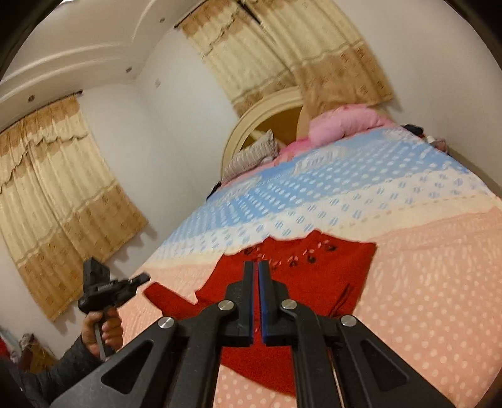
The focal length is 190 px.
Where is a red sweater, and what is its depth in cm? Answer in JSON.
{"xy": [323, 269], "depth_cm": 36.1}
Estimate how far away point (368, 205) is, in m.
0.453
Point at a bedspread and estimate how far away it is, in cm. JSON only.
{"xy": [380, 186], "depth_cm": 48.4}
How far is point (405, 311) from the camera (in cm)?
18.9
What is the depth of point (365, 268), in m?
0.299
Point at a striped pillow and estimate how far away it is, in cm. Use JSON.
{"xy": [264, 147], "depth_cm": 171.2}
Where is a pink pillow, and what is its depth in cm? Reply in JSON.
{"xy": [328, 128], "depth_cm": 116.5}
